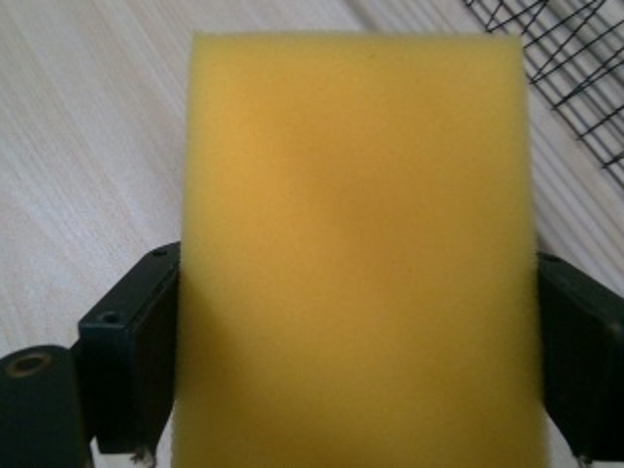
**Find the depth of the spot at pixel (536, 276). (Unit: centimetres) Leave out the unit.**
8.3

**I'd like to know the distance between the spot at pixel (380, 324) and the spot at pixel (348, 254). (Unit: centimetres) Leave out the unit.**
1.4

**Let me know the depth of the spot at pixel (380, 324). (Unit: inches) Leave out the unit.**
3.1

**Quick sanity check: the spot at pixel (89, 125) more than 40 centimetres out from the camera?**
No.

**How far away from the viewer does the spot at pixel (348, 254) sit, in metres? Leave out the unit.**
0.079

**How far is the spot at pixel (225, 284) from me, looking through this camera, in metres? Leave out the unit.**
0.078

